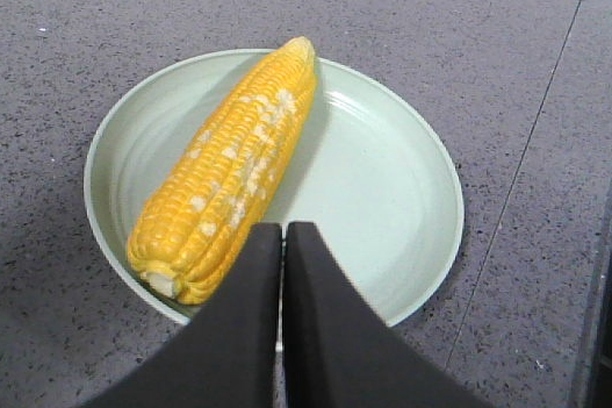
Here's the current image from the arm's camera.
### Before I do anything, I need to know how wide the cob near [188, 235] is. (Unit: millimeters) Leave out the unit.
48

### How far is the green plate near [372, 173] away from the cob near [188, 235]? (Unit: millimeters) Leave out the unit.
120

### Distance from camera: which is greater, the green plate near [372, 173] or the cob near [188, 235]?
green plate

